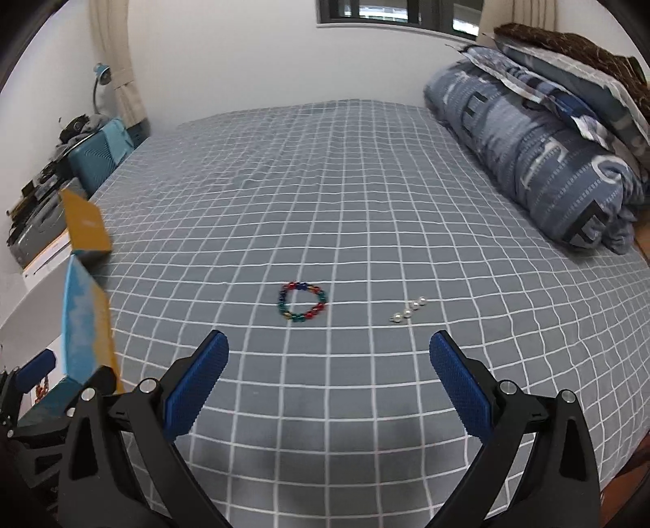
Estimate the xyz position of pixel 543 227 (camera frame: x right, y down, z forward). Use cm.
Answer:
(47.0, -8.2, 40.3)

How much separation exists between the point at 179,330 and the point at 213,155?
67.7 cm

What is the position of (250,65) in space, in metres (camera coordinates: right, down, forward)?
(-0.353, -0.868, 0.790)

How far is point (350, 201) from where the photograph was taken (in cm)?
50.4

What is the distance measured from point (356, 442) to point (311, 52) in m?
1.200

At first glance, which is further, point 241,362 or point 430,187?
point 430,187

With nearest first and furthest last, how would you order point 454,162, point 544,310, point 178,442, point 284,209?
point 178,442 → point 544,310 → point 284,209 → point 454,162

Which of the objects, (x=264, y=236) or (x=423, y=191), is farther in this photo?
(x=423, y=191)

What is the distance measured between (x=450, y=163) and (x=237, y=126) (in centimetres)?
80.5

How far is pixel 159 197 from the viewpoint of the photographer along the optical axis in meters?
0.579

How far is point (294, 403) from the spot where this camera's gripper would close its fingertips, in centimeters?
15.5

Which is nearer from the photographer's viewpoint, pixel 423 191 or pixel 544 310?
pixel 544 310

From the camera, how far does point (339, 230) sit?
43.4 centimetres

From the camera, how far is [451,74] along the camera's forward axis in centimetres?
64.9

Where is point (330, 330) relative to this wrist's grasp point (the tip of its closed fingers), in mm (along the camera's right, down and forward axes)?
(-2, 42, 164)

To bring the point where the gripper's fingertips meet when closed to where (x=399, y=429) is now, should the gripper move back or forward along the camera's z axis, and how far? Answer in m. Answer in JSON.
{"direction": "forward", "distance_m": 0.081}

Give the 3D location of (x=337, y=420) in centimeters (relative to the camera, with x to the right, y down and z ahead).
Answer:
(0.6, 15.9, 22.0)

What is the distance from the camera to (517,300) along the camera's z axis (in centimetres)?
29.0

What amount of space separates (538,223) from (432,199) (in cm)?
27.0

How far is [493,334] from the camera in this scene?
10.50 inches

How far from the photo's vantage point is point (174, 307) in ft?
1.037

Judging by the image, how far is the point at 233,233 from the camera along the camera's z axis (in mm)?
437

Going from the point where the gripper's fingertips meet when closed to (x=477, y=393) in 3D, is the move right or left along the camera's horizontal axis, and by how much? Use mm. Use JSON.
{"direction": "right", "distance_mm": 48}

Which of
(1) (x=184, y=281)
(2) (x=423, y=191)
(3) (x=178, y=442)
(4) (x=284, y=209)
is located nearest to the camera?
(3) (x=178, y=442)

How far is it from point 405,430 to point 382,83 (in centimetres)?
114.9

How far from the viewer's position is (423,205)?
1.594ft

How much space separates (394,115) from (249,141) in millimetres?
558
